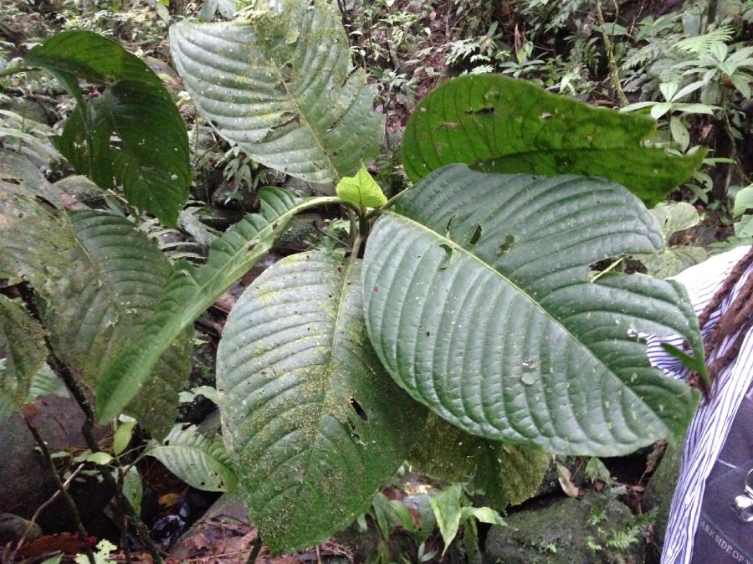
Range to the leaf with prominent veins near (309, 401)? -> 75.1 cm from the camera.
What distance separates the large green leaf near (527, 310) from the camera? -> Roughly 72.4 cm.
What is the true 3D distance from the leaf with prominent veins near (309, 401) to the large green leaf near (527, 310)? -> Looks like 25.3 cm.
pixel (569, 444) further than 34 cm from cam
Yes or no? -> yes
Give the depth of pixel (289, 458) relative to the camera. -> 73.6 cm from the camera.
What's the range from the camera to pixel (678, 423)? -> Estimated at 65.3 cm.
